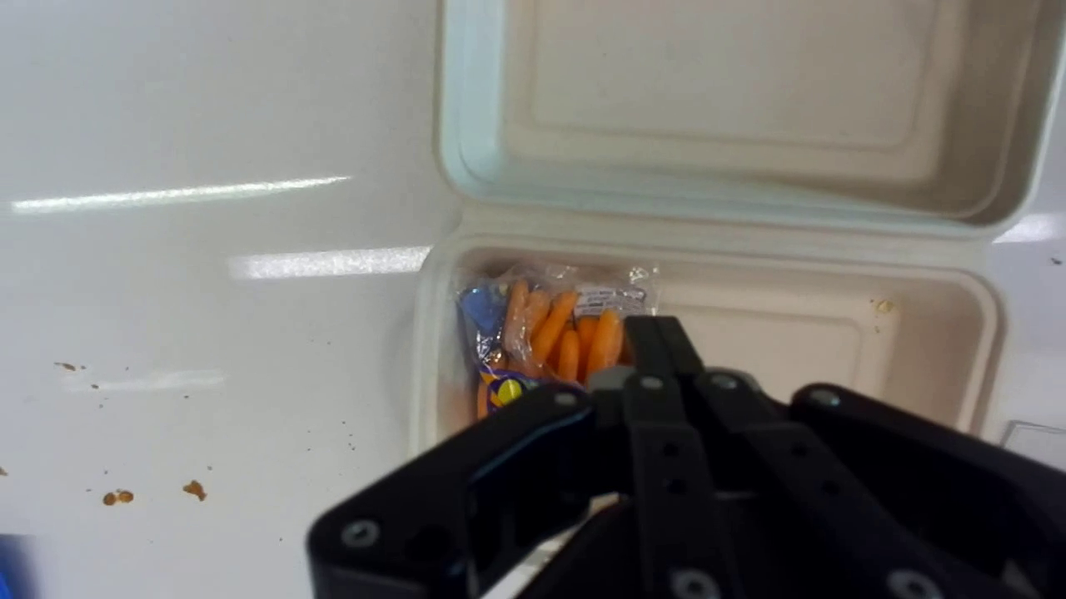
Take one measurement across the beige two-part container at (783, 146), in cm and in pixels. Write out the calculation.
True size ≈ 21.0 cm
Edge pixels: (459, 226), (1008, 226)
Apparent size = 1008 − 459 = 549 px
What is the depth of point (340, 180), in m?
0.285
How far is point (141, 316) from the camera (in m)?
0.311
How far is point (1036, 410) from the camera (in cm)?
29.2
